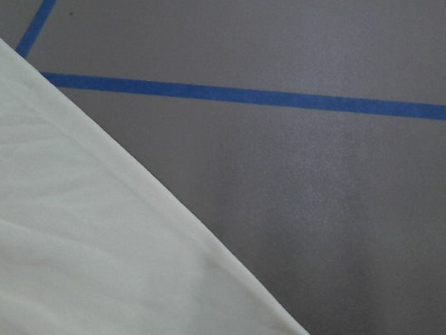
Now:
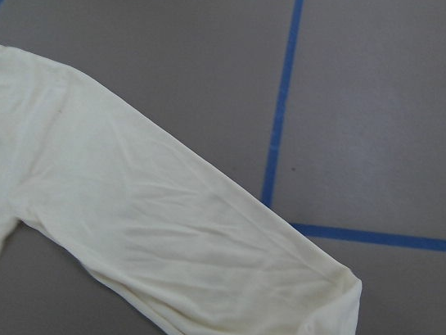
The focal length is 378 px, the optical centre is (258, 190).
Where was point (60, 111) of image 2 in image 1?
out of view
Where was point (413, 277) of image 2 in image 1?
[188, 135]
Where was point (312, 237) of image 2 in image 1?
[70, 92]
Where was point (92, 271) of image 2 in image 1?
out of view
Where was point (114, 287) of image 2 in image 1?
out of view
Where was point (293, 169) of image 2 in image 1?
[71, 16]
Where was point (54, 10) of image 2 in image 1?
out of view
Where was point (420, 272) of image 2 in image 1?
[197, 130]
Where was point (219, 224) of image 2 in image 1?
out of view
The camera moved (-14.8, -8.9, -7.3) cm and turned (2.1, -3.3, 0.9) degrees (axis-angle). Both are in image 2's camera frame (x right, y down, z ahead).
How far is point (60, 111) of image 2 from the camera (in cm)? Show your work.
Same point in image 1: out of view, so can't triangulate
Depth by eye ≈ 40.4 cm
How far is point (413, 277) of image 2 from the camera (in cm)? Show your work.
Same point in image 1: (188, 135)
Lens distortion: small
With the camera's turn undone = (188, 135) rotated by (-2.1, 3.3, -0.9) degrees = (210, 150)
Parallax in x = 210 - 413 = -203 px
Pixels from centre = 210 - 258 = -48 px
Depth = (focal length · move right - pixels from centre · move ahead) / parallax = (378 · (-14.8) - (-48) · (-7.3)) / (-203) = (-5594.4 - 350.4) / (-203) = -5944.8 / (-203) = 29.3 cm
